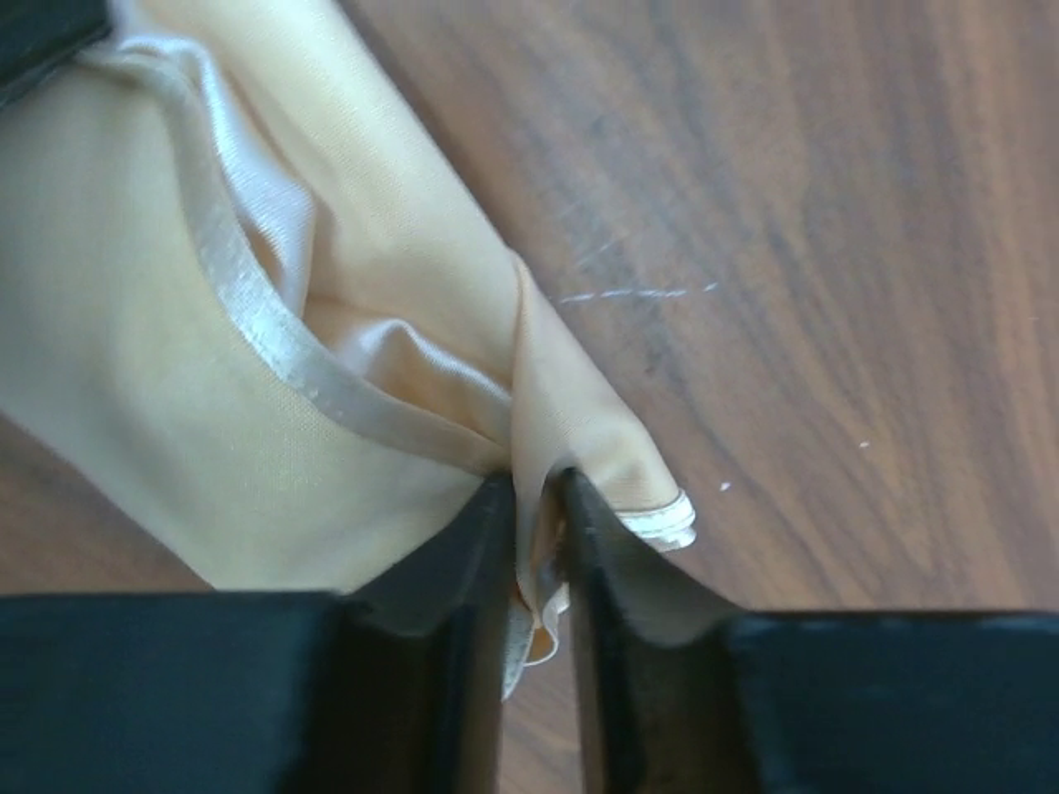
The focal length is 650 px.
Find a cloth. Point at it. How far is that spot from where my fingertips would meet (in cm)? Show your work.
Where the fingertips would meet: pixel (536, 485), depth ≈ 14.9 cm
Cloth: pixel (273, 330), depth ≈ 12.3 cm
Ahead = object depth − fingertip depth = 12.3 − 14.9 = -2.6 cm
Right of the fingertips ≈ -4.9 cm
Down from the fingertips ≈ -3.3 cm
Distance = √(ahead² + right² + down²) = √((-2.6)² + (-4.9)² + (-3.3)²) = 6.5 cm
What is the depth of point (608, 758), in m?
0.068
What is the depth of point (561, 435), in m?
0.139
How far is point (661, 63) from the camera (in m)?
0.124
